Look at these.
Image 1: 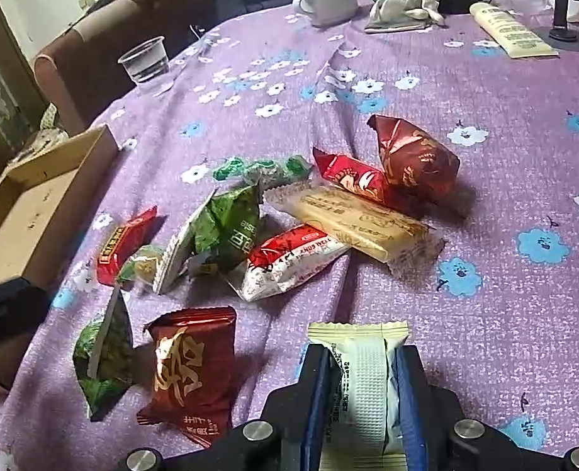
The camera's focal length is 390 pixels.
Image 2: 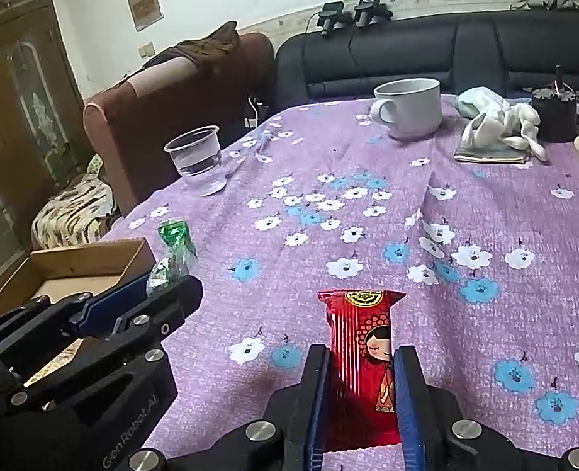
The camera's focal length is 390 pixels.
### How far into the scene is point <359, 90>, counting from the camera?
143.7 cm.

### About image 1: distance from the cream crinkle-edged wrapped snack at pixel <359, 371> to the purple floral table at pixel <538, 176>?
16.7 cm.

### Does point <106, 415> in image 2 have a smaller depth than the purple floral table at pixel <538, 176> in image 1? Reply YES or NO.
YES.

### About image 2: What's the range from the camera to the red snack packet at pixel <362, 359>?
11.6 cm.

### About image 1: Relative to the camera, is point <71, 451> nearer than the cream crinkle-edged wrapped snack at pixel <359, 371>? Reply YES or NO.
NO.

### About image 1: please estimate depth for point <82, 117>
129.4 cm.

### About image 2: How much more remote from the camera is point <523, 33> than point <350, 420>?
93.9 cm.

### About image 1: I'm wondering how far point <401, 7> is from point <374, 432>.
47.6 cm.

